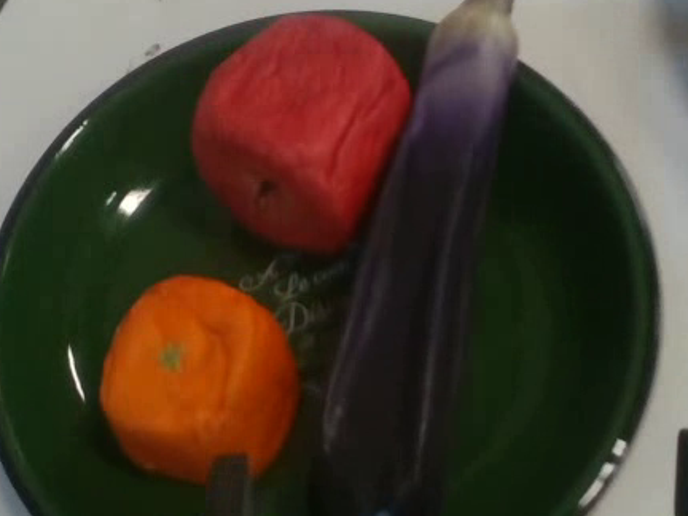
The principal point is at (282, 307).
What translation vector, in m, points from the camera to the eggplant? Axes: x right, y down, z forward.
(0.029, 0.048, 0.284)
